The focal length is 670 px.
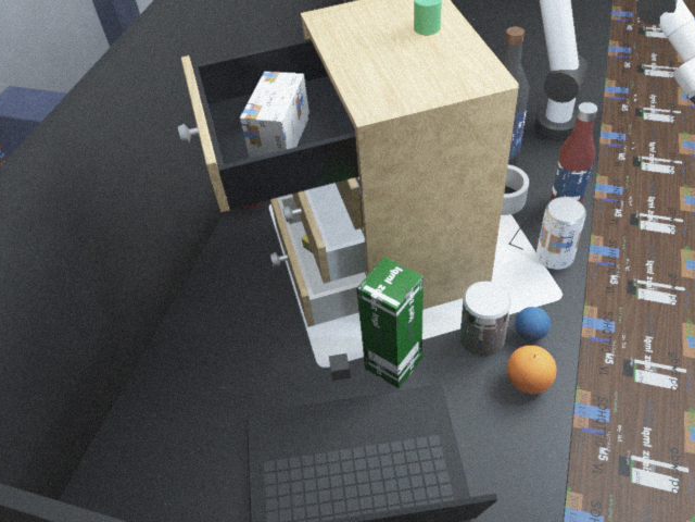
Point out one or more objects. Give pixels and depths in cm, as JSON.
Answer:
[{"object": "can", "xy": [484, 318], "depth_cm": 102.1}, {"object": "box", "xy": [275, 113], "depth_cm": 91.3}, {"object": "ball", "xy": [532, 323], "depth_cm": 107.5}, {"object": "bottle", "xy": [576, 157], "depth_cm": 118.3}]

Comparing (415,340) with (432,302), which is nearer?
(415,340)

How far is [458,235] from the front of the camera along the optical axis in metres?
1.05

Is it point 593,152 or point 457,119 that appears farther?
point 593,152

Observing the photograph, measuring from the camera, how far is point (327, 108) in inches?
40.81

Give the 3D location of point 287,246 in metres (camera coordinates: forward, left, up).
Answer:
(1.158, 0.104, 0.025)

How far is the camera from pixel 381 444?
1.00 m

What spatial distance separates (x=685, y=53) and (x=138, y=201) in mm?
1065

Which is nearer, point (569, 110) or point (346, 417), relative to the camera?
point (346, 417)

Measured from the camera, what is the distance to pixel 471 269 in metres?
1.13

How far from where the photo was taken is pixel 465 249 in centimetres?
108.3

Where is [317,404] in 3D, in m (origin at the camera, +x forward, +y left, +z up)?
(1.054, 0.047, -0.224)

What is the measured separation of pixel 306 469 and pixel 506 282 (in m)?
0.48

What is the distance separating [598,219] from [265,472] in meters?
1.88

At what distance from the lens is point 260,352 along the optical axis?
113.9cm

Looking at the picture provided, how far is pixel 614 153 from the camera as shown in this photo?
2.70m

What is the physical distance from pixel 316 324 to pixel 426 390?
0.22 meters

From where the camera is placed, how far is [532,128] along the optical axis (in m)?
1.47
